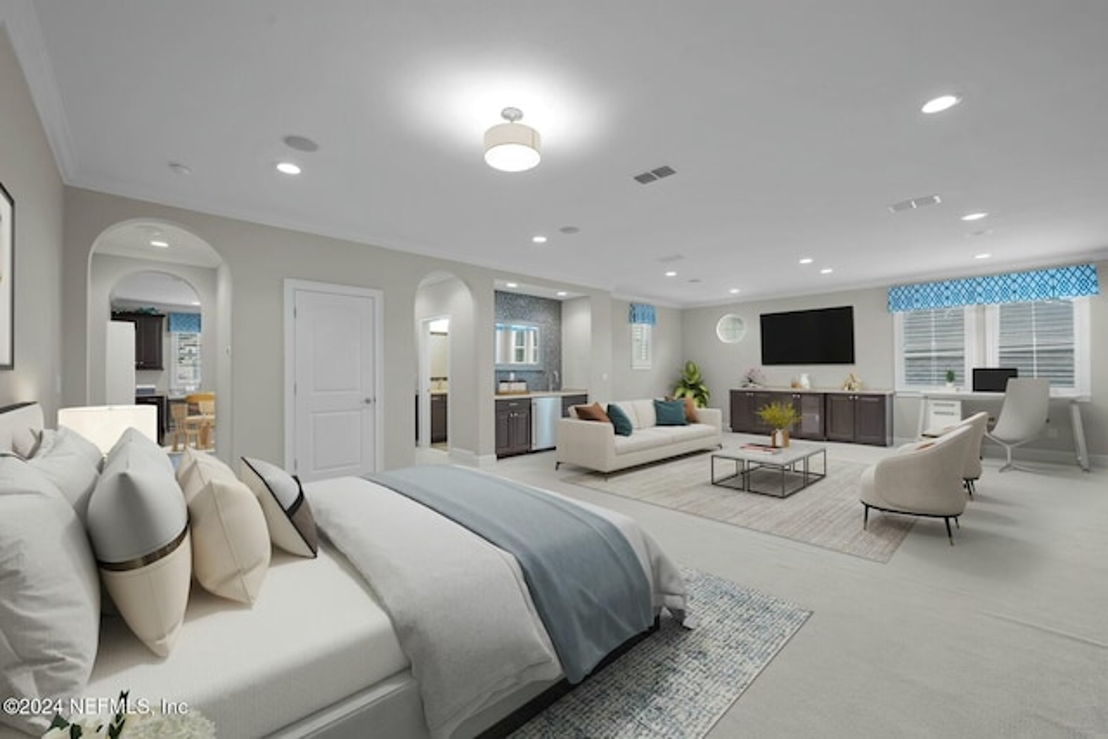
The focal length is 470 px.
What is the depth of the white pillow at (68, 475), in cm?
146.5
